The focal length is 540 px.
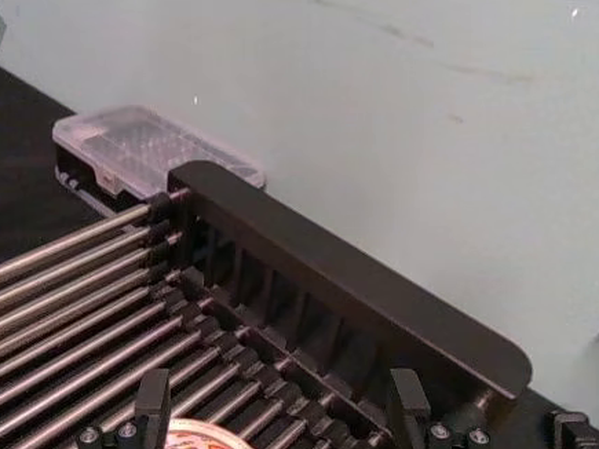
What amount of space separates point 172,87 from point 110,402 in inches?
10.74

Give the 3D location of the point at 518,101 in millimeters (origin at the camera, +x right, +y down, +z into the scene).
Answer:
(111, -63, 283)

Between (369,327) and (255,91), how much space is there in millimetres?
212

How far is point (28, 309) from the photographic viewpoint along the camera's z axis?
0.872 feet

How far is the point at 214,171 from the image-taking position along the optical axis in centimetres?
32.5

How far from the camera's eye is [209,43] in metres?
0.404

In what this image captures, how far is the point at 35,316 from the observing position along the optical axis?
27.1 cm

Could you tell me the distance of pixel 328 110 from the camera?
14.19 inches

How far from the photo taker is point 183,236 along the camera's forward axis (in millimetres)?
331

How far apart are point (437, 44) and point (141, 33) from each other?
0.265m

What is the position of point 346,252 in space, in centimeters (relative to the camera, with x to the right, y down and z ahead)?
(2.3, 1.4, 27.9)

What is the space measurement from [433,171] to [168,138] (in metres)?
0.215

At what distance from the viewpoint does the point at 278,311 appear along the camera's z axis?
0.308 meters

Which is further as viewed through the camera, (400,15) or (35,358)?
(400,15)

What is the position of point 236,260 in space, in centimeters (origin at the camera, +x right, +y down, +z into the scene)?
(-3.6, 2.1, 30.5)

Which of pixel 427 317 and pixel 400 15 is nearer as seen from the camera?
pixel 427 317

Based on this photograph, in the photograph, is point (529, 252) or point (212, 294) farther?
point (212, 294)

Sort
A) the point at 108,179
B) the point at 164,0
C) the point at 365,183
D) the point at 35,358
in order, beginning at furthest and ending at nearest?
the point at 164,0 → the point at 108,179 → the point at 365,183 → the point at 35,358

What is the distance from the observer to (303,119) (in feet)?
1.233

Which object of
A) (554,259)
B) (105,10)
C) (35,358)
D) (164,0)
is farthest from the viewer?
(105,10)

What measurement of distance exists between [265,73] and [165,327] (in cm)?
18.8

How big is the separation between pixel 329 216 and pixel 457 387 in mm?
183

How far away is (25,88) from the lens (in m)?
0.587
